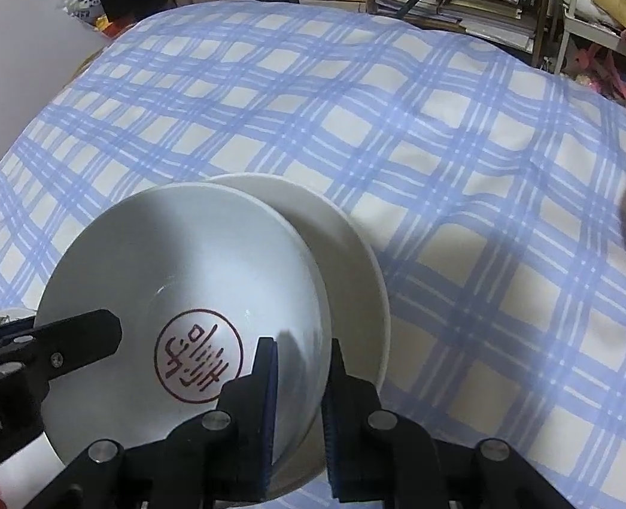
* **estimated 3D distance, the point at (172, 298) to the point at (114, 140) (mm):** 210
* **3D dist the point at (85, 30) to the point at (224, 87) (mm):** 1071
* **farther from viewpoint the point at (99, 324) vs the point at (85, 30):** point at (85, 30)
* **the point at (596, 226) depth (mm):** 171
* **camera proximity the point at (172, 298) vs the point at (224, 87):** point at (172, 298)
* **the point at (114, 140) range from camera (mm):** 279
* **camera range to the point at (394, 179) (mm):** 211
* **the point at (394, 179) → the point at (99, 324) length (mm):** 172
